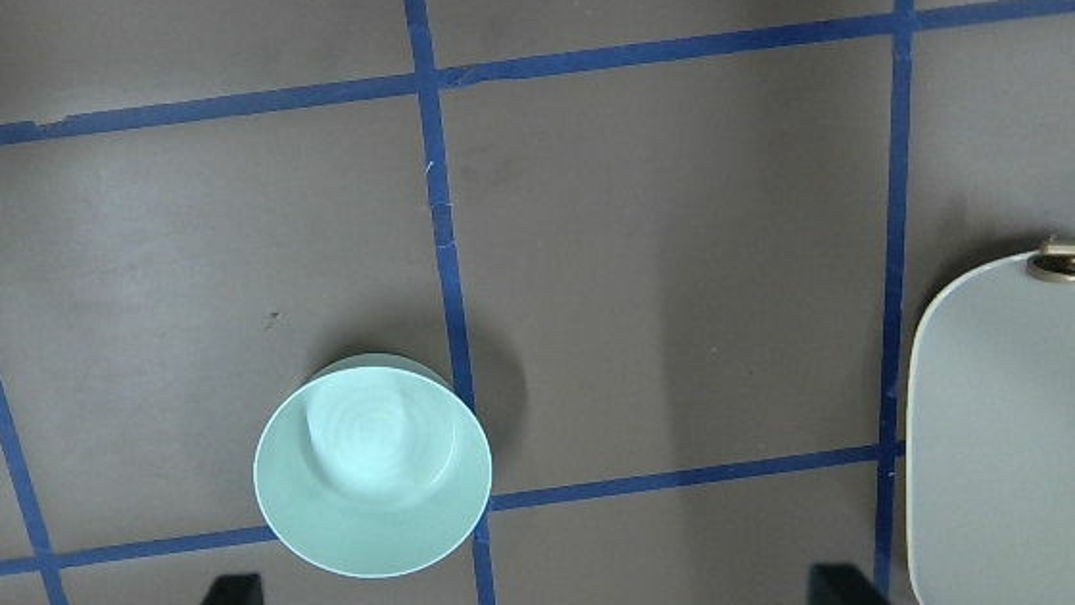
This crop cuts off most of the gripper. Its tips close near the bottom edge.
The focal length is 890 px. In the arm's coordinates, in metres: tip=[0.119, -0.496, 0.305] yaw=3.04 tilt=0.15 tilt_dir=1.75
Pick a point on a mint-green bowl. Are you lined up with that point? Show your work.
Mint-green bowl: pixel (371, 467)
Where the gripper would land: (464, 239)
Error right in the image ≈ -0.053 m
Error up in the image ≈ -0.129 m
Image right, in the arm's axes = (cos(yaw), sin(yaw)) = (cos(3.04), sin(3.04)) = (-0.995, 0.101)
Image up, in the arm's axes = (-sin(yaw), cos(yaw)) = (-0.101, -0.995)
Move = error right × image right + error up × image up = -0.053 × (-0.995, 0.101) + (-0.129) × (-0.101, -0.995) = (0.066, 0.123) m
Target = tip + move = (0.119, -0.496) + (0.066, 0.123) = (0.185, -0.373) m
Length of the move = √(0.066² + 0.123²) = 0.140 m
Lined up (within 0.02 m)? 0.140 ≥ 0.02, so no
